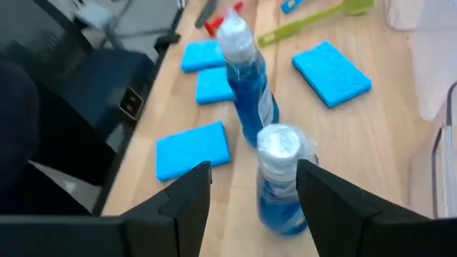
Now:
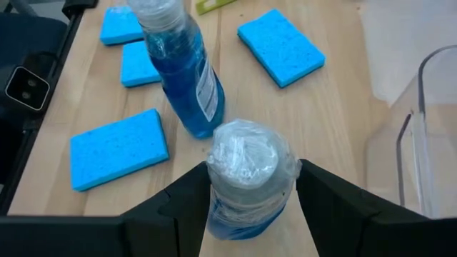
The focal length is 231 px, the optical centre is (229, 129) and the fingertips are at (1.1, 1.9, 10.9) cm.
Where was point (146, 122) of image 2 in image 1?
[214, 131]
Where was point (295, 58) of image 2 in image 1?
[344, 83]
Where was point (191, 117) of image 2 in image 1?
[253, 127]
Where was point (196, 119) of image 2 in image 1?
[256, 129]
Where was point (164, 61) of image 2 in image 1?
[238, 83]
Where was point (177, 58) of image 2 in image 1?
[247, 81]
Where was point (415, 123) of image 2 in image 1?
[445, 136]
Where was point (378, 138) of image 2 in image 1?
[421, 155]
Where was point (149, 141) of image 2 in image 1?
[215, 146]
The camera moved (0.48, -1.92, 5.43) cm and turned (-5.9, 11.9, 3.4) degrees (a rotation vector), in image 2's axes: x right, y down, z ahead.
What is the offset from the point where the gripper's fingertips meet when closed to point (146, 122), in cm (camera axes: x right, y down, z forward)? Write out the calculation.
Match in image 1: (214, 131)
Lens distortion: small
With the camera's turn undone = (214, 131) rotated by (5.9, -11.9, -3.4) degrees = (164, 109)
Parallax in x = 164 - 146 = 18 px
Pixels from centre = 164 - 229 = -65 px
Depth = (focal length * move right - pixels from centre * move ahead) / parallax = (231 * 0.48 - (-65) * 5.43) / 18 = (110.88 - (-352.95)) / 18 = 463.83 / 18 = 25.8 cm
Right of the camera = (x - centre x) * depth / focal length = (146 - 229) * 25.8 / 231 = -9.3 cm
Down from the camera = (y - centre y) * depth / focal length = (122 - 129) * 25.8 / 231 = -0.8 cm
Offset = (right, down, depth) - fingertips = (-9.3, -0.8, 25.8) - (1.1, 1.9, 10.9) = (-10.4, -2.7, 14.9) cm
If I closed now, would that point be between the fingertips? no
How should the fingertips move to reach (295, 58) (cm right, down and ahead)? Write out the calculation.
Match in image 1: (344, 83)
Lens distortion: small
With the camera's turn undone = (344, 83) rotated by (5.9, -11.9, -3.4) degrees = (288, 57)
Parallax in x = 288 - 295 = -7 px, too small to triangulate
Estimated depth: about 27.4 cm
Right of the camera = (x - centre x) * depth / focal length = (295 - 229) * 27.4 / 231 = 7.8 cm
Down from the camera = (y - centre y) * depth / focal length = (58 - 129) * 27.4 / 231 = -8.4 cm
Offset = (right, down, depth) - fingertips = (7.8, -8.4, 27.4) - (1.1, 1.9, 10.9) = (6.7, -10.3, 16.5) cm
If I closed now, would that point be between the fingertips? no
